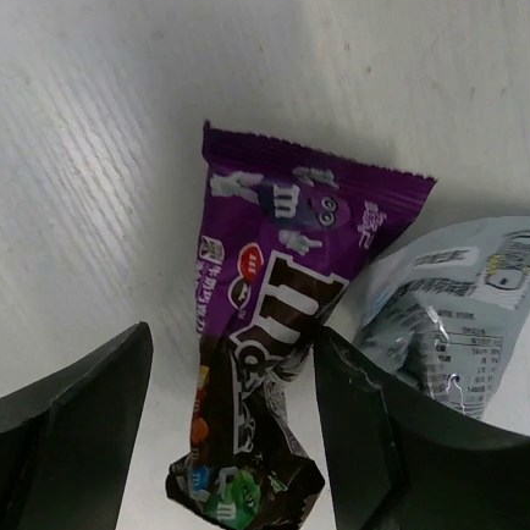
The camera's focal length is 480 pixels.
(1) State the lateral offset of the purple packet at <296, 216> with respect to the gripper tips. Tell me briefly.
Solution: Close to 1.8 centimetres right.
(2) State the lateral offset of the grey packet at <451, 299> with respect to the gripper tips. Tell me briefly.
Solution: Close to 6.8 centimetres right.
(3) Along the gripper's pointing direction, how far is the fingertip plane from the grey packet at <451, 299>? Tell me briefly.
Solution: Looks like 0.8 centimetres.
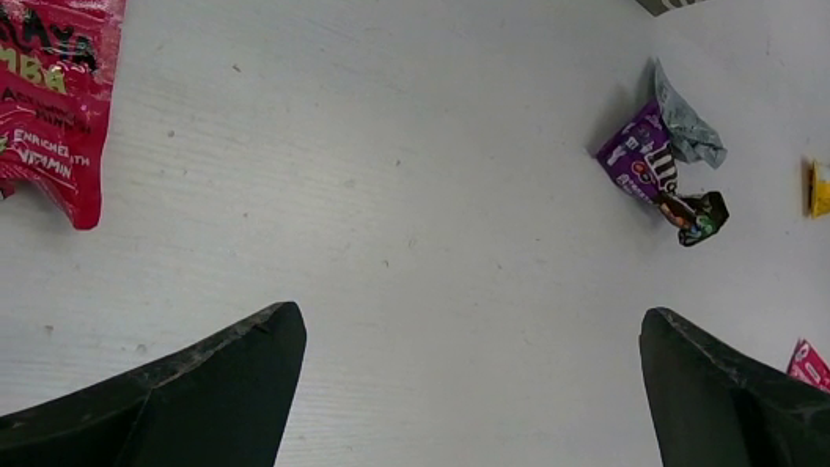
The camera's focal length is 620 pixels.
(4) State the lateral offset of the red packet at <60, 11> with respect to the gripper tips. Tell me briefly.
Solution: Close to 16.1 centimetres left.
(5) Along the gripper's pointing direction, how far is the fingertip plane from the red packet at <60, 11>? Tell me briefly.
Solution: Looks like 13.6 centimetres.
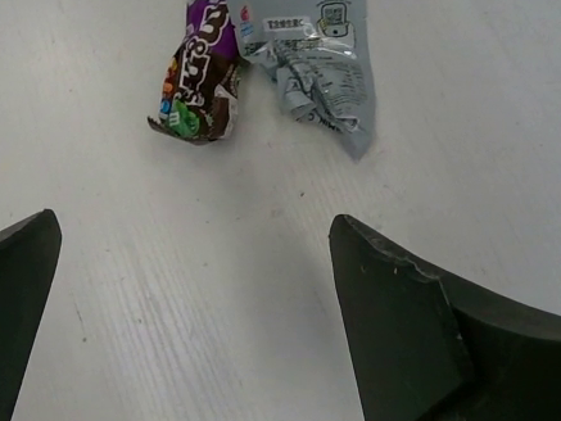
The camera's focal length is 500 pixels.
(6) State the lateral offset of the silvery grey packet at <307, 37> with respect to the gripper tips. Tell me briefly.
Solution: Close to 6.0 centimetres right.
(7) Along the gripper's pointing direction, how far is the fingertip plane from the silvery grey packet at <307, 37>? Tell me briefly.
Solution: Looks like 16.6 centimetres.
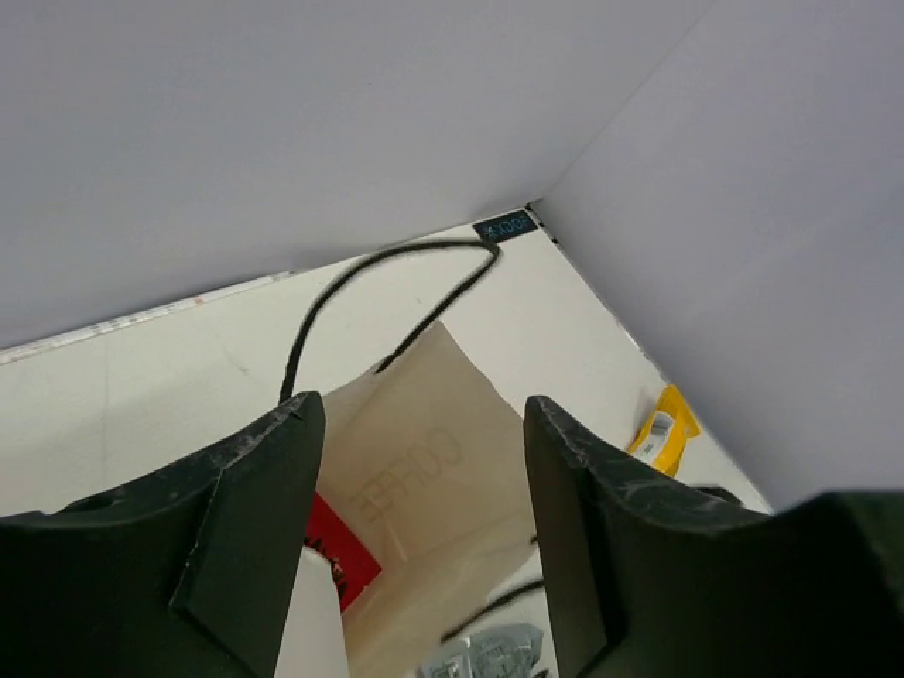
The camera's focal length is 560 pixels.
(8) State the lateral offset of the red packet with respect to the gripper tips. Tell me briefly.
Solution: Close to 7.5 centimetres left.
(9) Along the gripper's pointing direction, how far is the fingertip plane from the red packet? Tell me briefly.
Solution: Looks like 6.1 centimetres.
